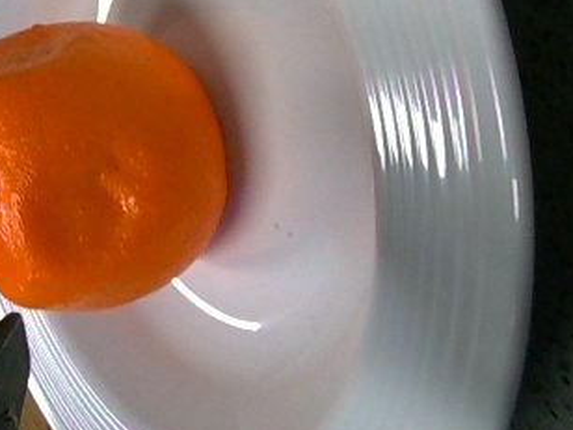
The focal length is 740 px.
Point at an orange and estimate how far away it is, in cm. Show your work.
Position in the image: (82, 134)
Edge pixels: (78, 24), (93, 308)
Span in the image = √((93 - 78)² + (308 - 24)²) = 284 px
Real span ≈ 6.4 cm
Depth = focal length × real span / span in the image = 740 × 6.4 / 284 = 16.7 cm
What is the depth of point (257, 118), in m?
0.171
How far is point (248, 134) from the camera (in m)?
0.174
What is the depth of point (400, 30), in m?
0.105
